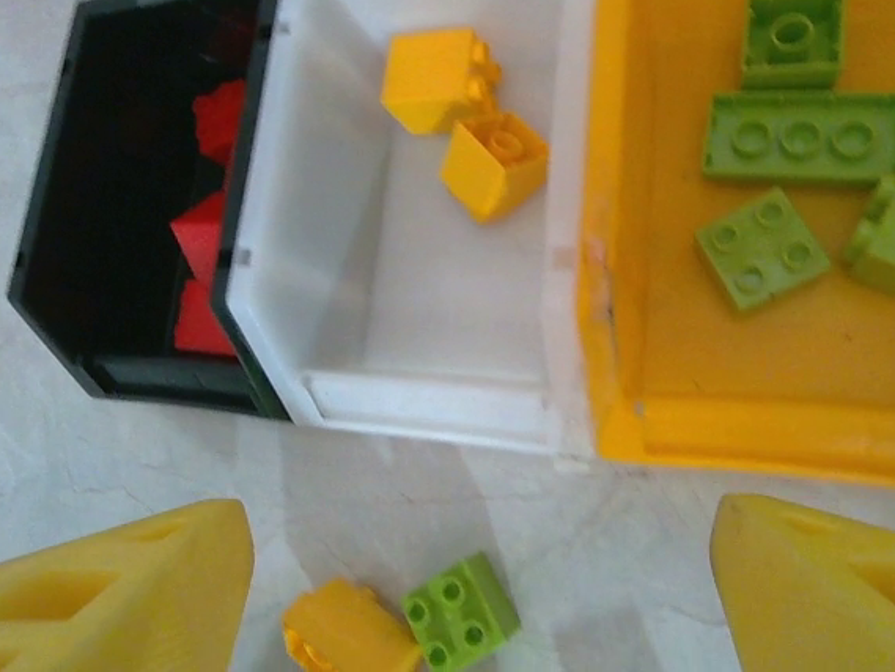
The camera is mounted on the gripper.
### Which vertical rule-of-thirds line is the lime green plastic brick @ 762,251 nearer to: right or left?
right

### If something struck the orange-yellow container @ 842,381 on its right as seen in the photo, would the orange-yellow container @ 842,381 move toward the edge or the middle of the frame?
the middle

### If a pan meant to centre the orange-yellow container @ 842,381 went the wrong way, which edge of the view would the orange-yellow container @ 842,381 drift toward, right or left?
right

